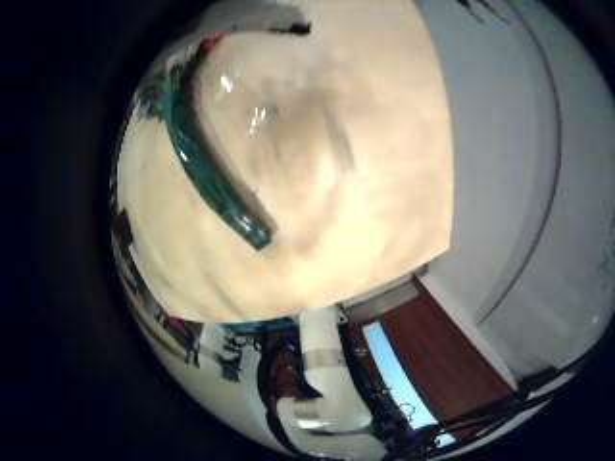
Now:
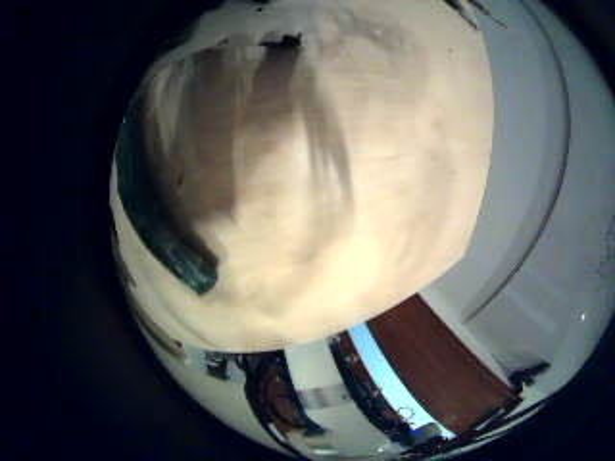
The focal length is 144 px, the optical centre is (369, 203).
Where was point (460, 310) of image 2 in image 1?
[473, 311]
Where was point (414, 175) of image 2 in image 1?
[374, 185]
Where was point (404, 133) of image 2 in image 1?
[364, 165]
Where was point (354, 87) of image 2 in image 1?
[336, 149]
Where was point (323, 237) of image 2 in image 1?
[328, 217]
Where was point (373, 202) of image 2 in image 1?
[352, 200]
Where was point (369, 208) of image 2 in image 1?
[350, 203]
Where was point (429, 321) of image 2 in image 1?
[442, 322]
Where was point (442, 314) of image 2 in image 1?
[455, 315]
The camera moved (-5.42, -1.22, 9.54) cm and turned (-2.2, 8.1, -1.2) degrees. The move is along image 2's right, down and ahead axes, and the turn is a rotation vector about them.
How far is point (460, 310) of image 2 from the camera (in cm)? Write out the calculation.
Match in image 1: (473, 311)
Lens distortion: too large to triangulate
Depth by eye ≈ 91.1 cm
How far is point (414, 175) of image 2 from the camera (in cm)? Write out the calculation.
Match in image 1: (374, 185)
Lens distortion: small
Without the rotation = (374, 185) rotated by (2.2, -8.1, 1.2) degrees = (354, 179)
Disparity in x = 354 - 414 = -60 px
Pixels from centre = 354 - 369 = -15 px
Depth = (focal length * move right - pixels from centre * move ahead) / disparity = (144 * (-5.42) - (-15) * 9.54) / (-60) = (-780.48 - (-143.1)) / (-60) = -637.38 / (-60) = 10.6 cm
